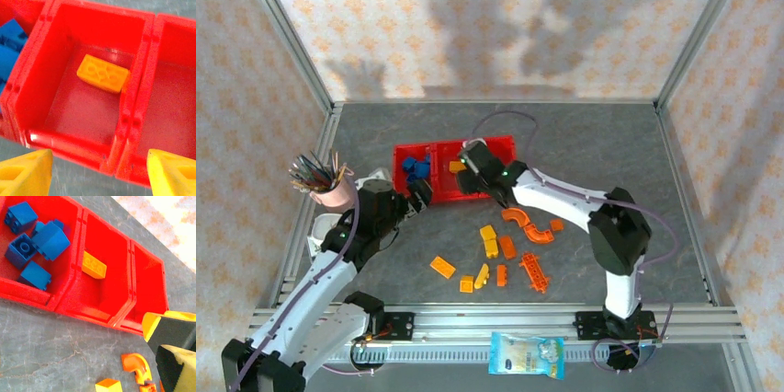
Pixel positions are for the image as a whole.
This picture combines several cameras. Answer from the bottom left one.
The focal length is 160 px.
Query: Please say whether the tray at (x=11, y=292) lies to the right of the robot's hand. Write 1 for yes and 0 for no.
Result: 0
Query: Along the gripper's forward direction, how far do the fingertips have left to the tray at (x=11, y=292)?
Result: approximately 12.2 cm
